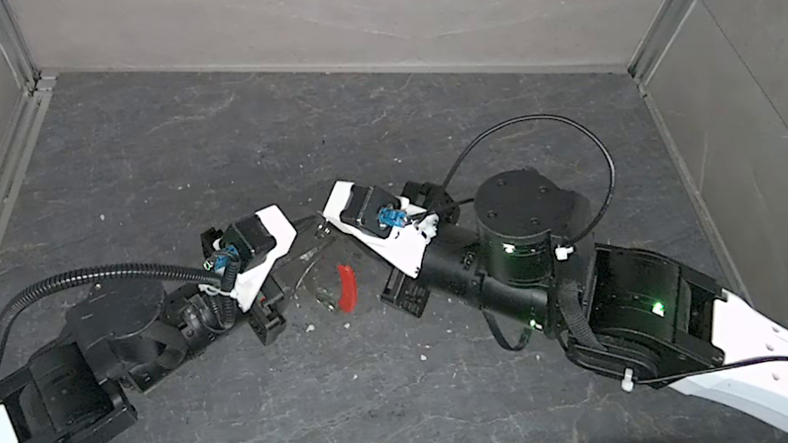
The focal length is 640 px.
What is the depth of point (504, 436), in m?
0.82
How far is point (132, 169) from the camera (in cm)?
108.8
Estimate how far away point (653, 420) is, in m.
0.83
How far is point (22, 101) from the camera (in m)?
1.25
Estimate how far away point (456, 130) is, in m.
1.14
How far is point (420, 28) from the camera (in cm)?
118.6
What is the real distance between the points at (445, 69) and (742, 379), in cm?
88.7
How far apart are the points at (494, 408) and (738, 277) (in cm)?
48.5
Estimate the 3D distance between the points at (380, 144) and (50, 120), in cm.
59.4
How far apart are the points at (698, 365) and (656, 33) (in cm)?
93.3
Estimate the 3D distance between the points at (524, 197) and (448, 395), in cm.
53.3
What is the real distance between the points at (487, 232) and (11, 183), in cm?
91.8
